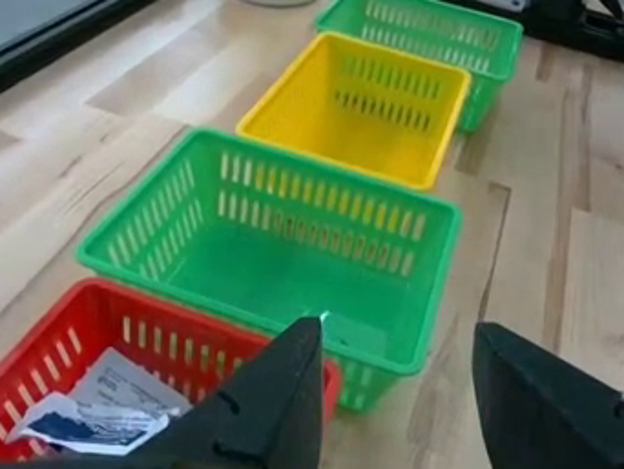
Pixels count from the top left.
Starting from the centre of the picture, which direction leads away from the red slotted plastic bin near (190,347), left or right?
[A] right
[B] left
[A] right
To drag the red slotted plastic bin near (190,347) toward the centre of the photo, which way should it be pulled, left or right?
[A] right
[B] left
[A] right
